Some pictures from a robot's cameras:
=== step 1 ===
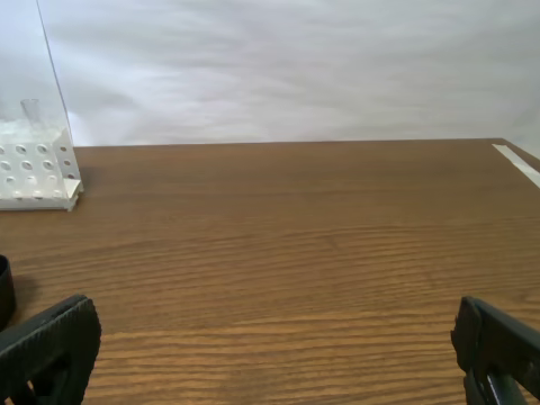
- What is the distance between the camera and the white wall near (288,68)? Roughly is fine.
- 572 mm
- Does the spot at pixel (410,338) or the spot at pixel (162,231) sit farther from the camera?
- the spot at pixel (162,231)
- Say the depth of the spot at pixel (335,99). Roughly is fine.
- 610 mm
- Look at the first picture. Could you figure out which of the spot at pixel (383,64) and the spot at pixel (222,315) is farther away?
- the spot at pixel (383,64)
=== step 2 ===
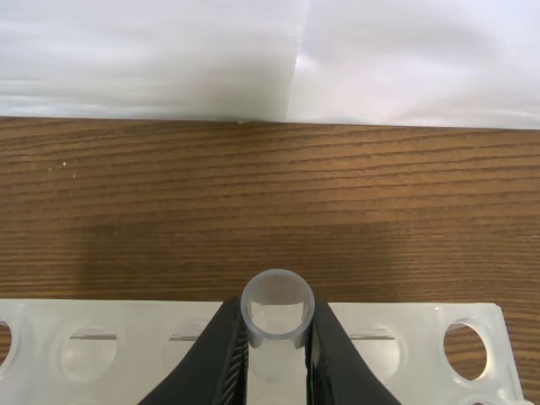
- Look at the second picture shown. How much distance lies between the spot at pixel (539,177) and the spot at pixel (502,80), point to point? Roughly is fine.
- 78 mm
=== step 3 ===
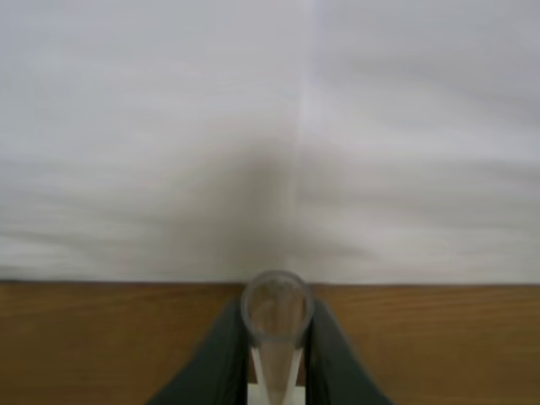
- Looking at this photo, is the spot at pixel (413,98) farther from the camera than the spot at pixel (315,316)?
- yes
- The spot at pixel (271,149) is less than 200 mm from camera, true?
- no
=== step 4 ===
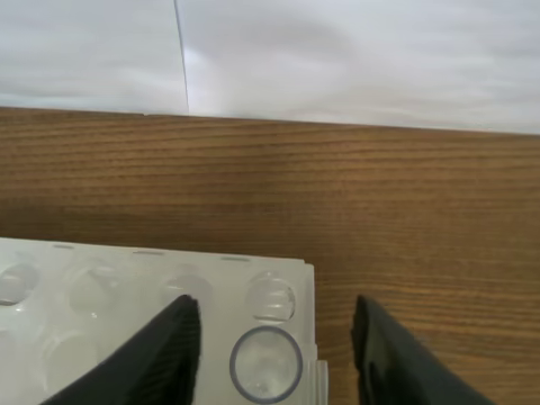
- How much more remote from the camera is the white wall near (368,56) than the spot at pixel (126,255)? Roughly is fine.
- 110 mm
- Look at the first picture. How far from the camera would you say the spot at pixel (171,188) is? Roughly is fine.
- 489 mm
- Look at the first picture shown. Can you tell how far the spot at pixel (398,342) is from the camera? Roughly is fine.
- 294 mm
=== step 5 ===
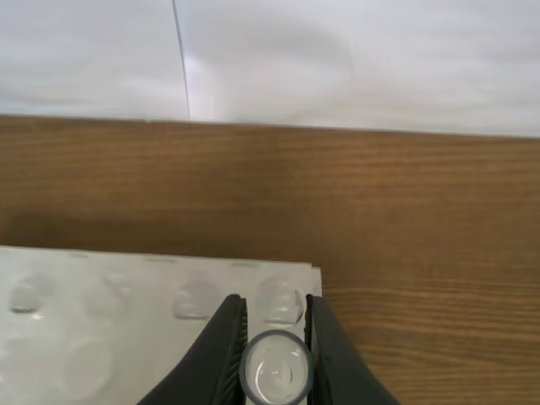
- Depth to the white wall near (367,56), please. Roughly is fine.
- 243 mm
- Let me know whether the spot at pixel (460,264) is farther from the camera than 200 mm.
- yes
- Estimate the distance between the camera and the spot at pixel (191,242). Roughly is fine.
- 239 mm
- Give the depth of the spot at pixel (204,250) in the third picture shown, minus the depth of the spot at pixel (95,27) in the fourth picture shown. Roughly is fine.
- 217 mm
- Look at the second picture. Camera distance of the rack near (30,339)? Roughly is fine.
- 111 mm
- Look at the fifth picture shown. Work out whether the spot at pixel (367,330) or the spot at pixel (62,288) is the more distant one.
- the spot at pixel (367,330)
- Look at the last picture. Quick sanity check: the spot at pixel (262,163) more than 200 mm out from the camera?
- yes
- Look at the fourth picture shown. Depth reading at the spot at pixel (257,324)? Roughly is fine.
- 126 mm
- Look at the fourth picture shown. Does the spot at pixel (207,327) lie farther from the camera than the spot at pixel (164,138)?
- no
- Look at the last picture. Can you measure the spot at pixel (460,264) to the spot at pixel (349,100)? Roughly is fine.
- 141 mm
